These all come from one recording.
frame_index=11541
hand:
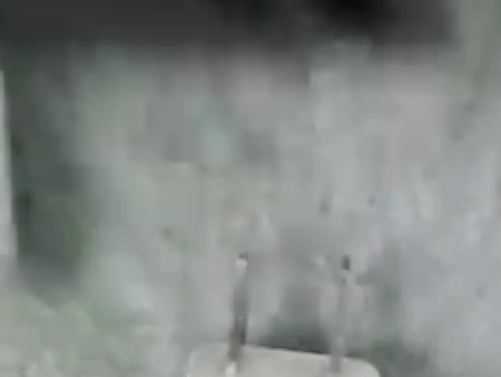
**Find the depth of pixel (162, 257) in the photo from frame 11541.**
about 5.2 inches

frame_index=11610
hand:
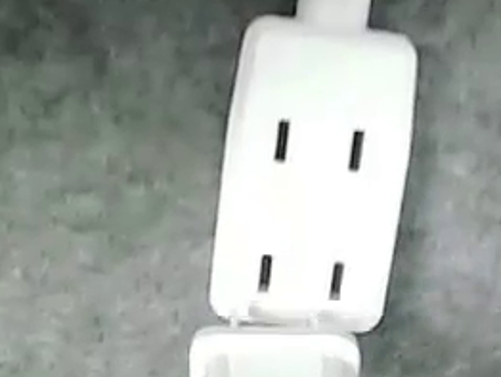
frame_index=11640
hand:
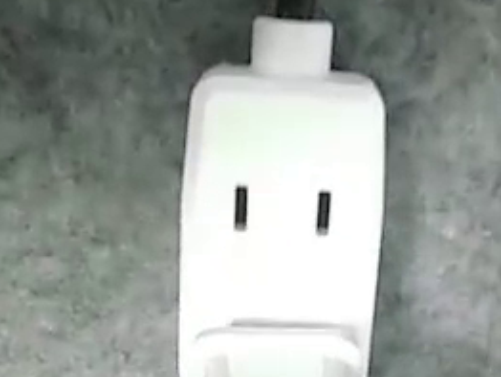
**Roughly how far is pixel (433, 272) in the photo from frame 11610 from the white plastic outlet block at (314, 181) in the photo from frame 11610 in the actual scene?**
about 1.7 inches

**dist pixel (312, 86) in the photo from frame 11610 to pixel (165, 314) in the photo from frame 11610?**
about 2.3 inches

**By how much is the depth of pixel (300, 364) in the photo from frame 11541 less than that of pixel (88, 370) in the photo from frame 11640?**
1.6 inches

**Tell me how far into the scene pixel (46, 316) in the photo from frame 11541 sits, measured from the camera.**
about 5.4 inches

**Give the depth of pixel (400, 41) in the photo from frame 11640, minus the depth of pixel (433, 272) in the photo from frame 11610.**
-1.1 inches

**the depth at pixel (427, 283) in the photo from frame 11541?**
about 5.2 inches

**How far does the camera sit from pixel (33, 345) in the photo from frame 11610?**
about 6.9 inches

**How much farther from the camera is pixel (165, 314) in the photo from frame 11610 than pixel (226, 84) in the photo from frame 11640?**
1.8 inches

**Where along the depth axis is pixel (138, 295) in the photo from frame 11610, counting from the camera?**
about 6.8 inches

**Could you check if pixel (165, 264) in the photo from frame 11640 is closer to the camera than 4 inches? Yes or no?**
no

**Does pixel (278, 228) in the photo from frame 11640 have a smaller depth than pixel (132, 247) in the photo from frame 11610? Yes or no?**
yes

